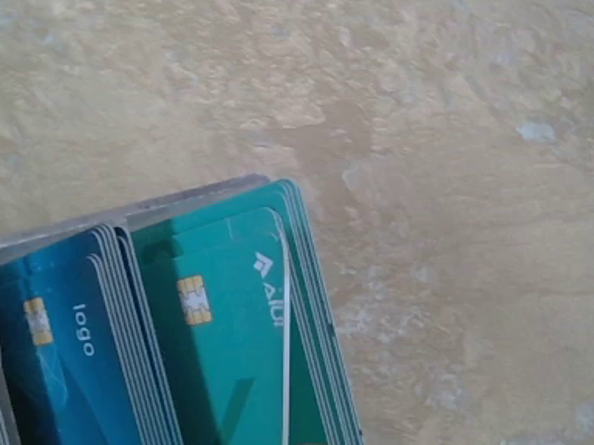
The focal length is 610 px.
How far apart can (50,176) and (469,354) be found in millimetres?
150

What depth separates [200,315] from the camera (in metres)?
0.134

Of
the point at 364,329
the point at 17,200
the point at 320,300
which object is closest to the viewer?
the point at 320,300

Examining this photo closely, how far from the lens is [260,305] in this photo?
0.128m

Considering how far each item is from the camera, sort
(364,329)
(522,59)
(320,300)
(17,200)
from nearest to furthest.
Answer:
(320,300) → (17,200) → (364,329) → (522,59)

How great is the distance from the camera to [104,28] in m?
0.195

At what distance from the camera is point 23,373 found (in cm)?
14.5

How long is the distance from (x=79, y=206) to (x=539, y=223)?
0.159m

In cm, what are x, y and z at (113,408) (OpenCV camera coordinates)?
(-3.9, 4.0, 12.7)

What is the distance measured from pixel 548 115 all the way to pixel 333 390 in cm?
15.5

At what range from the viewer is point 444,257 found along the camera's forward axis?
0.213m

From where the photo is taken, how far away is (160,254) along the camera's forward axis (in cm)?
13.7

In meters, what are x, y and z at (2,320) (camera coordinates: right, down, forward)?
(-0.073, 0.024, 0.147)

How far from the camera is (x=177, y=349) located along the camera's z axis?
13.5 cm

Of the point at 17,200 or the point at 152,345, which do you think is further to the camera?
the point at 17,200

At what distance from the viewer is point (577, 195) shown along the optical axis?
0.750 feet

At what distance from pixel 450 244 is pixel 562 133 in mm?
63

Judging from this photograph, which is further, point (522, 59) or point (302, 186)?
point (522, 59)

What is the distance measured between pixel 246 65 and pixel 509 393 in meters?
0.145

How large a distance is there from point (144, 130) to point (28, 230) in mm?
47

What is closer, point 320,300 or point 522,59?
point 320,300

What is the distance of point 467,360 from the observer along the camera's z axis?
210mm

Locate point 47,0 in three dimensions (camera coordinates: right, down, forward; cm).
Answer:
(-7.8, -6.9, 19.2)
